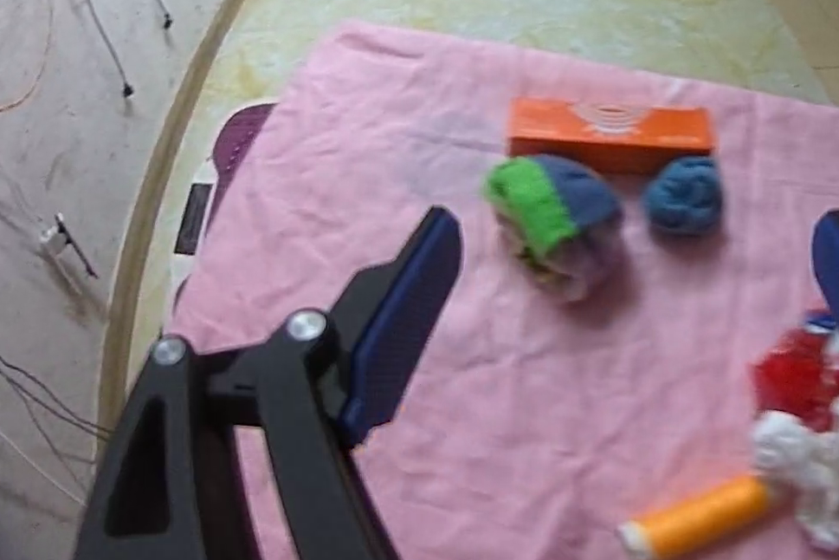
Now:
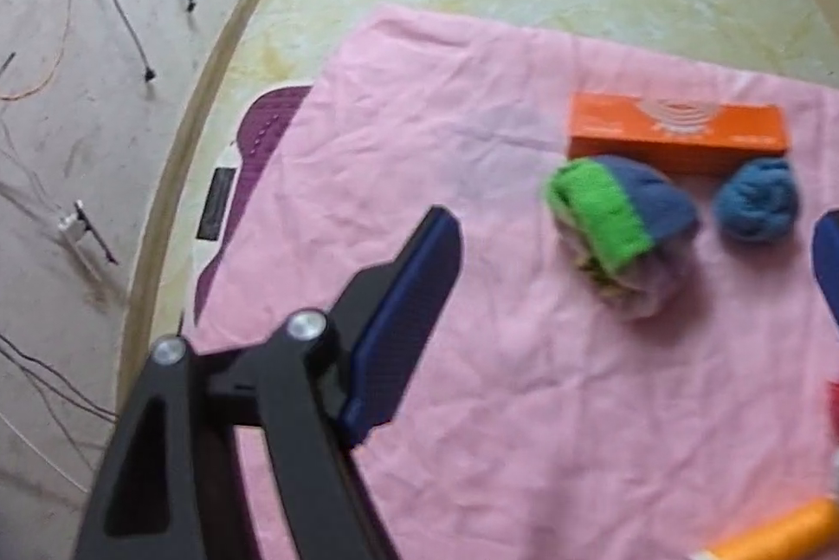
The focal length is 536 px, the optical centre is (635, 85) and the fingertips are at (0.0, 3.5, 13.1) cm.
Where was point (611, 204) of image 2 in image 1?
[539, 195]
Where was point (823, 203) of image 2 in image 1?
[752, 200]
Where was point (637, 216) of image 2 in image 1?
[563, 206]
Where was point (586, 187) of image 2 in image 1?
[519, 180]
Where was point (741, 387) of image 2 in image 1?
[668, 369]
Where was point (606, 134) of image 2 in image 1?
[541, 135]
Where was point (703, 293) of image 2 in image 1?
[632, 281]
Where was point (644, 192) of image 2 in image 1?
[571, 185]
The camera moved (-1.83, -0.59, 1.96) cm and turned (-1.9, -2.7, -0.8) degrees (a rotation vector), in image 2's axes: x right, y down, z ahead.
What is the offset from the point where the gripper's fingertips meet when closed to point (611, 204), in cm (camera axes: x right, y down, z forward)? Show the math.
Same point in image 1: (539, 195)
Lens distortion: small
Corrected for the turn = (539, 195) rotated by (1.9, 2.7, 0.8) degrees = (564, 175)
Shift in x = 564 - 611 = -47 px
Pixels from centre = 564 - 635 = -71 px
Depth = (focal length * move right - pixels from centre * move ahead) / shift = (536 * (-1.83) - (-71) * 1.96) / (-47) = (-980.88 - (-139.16)) / (-47) = -841.72 / (-47) = 17.9 cm
Right of the camera = (x - centre x) * depth / focal length = (611 - 635) * 17.9 / 536 = -0.8 cm
Down from the camera = (y - centre y) * depth / focal length = (204 - 85) * 17.9 / 536 = 4.0 cm
From the fingertips = (right, down, depth) - fingertips = (-0.8, 4.0, 17.9) - (0.0, 3.5, 13.1) = (-0.8, 0.5, 4.8) cm
Would closing now pinch that exact spot? no
